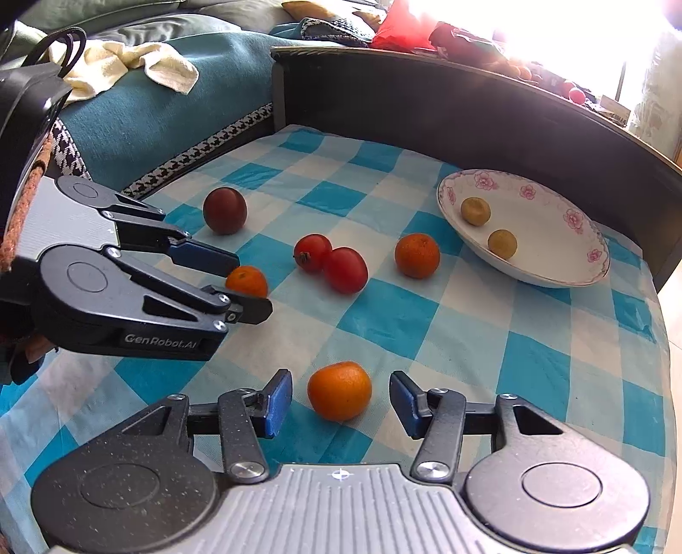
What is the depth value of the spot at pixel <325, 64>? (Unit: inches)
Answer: 13.1 inches.
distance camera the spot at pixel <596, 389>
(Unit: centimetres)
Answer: 15.9 centimetres.
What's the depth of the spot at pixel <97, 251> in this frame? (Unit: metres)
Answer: 0.098 metres.
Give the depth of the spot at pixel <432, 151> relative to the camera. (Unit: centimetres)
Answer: 35.3 centimetres.
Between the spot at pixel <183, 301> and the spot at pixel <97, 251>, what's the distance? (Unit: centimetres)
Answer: 4.4 centimetres.
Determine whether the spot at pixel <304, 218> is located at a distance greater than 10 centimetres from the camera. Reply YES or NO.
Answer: YES.
